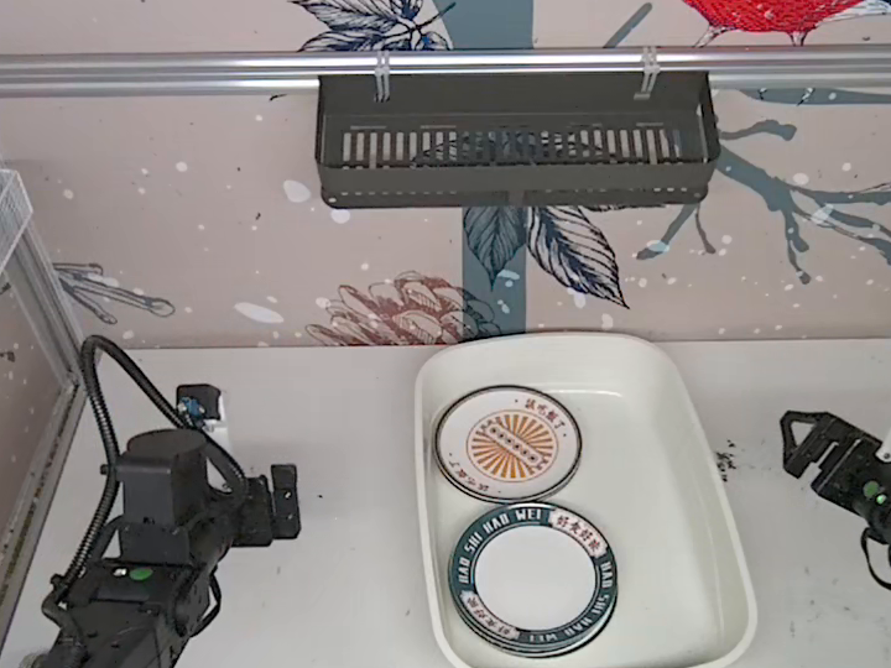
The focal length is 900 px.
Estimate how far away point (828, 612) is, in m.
0.986
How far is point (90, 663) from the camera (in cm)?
54.2
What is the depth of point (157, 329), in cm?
124.0
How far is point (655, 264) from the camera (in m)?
1.180
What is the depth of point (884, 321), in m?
1.232
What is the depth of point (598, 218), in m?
1.128
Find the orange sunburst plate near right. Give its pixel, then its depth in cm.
(495, 442), 111.7 cm
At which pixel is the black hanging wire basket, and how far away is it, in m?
(453, 156), 1.073 m
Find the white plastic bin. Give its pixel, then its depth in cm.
(687, 612), 96.7 cm
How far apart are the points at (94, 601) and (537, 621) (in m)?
0.477
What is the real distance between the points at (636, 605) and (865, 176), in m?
0.582
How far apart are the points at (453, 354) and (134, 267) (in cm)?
43.6
